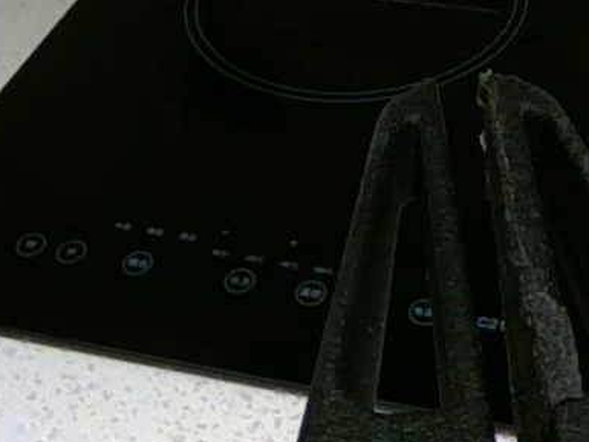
So how far away from us is the spot at [120, 372] in this picture?

40 cm

I'd like the distance from the camera to the spot at [273, 35].

53 cm

How far is the spot at [378, 71] from me, looking through this camera?

50 cm

between the spot at [337, 129] and the spot at [195, 410] which is further from camera

the spot at [337, 129]

Not the pixel distance, the real one: how far is the spot at [195, 410] from the spot at [120, 372]?

4 cm

